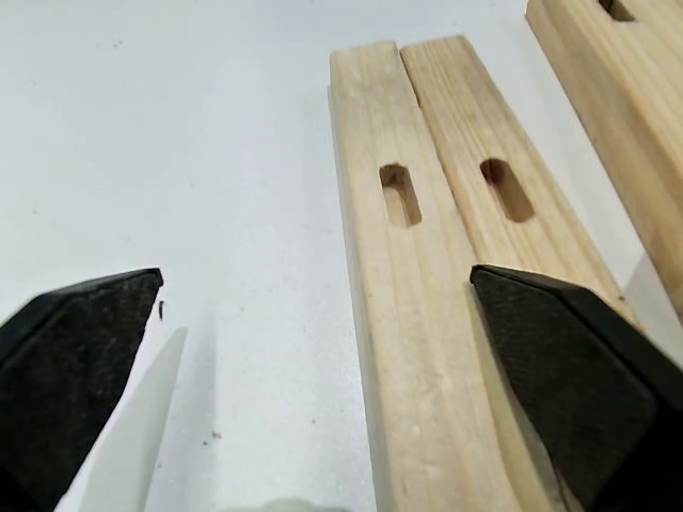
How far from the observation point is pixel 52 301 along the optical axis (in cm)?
6.3

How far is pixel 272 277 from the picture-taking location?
0.127 meters

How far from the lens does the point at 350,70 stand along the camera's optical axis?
15.1 cm

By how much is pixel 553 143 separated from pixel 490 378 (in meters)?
0.126

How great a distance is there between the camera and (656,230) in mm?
116

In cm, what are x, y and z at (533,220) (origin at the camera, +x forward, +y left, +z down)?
(10.8, -6.4, -1.7)

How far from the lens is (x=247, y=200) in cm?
14.8

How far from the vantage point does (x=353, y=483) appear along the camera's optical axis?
0.297 feet

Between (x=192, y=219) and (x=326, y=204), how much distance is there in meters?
0.060

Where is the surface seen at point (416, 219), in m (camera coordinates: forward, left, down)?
(0.113, -0.026, -0.018)

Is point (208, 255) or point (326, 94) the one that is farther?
point (326, 94)

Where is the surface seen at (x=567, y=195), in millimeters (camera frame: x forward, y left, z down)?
(134, -94, -31)

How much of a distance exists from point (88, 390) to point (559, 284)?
102 mm

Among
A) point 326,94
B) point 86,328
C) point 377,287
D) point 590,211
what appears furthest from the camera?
point 326,94

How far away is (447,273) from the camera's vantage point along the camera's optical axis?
0.328 feet

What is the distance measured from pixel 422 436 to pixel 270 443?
0.155 feet

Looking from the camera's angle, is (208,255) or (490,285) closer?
(490,285)

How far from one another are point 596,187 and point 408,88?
90 mm

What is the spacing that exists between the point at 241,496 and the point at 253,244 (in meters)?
0.087

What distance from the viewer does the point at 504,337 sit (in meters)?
0.079

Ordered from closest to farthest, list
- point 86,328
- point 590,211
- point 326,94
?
point 86,328 < point 590,211 < point 326,94

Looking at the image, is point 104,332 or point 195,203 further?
point 195,203

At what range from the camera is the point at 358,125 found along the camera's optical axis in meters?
0.133
